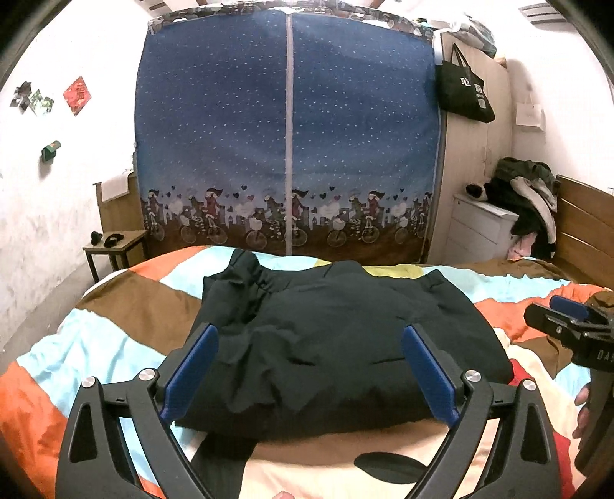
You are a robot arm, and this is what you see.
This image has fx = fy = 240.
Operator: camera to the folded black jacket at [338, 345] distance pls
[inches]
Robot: 10.2in
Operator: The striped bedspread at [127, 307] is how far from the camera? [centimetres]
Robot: 34.8cm
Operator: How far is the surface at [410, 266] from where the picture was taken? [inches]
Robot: 25.5in
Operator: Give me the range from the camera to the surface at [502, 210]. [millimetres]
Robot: 856mm
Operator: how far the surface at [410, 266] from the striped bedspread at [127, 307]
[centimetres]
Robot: 71.9cm
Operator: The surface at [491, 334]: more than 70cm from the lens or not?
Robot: nope
